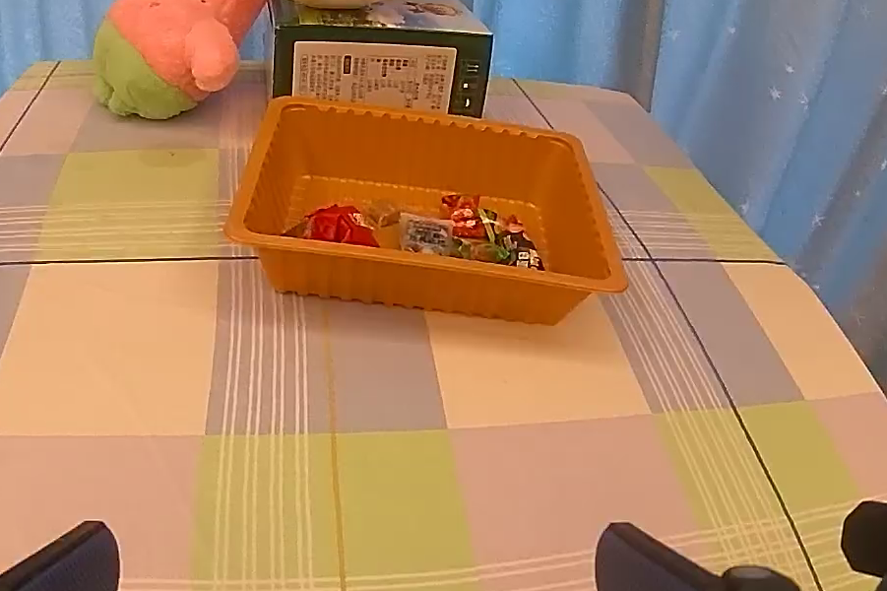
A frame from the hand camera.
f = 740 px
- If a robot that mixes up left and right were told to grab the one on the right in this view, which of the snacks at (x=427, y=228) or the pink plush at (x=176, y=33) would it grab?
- The pink plush.
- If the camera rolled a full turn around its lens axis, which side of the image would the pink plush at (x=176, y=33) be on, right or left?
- Left.
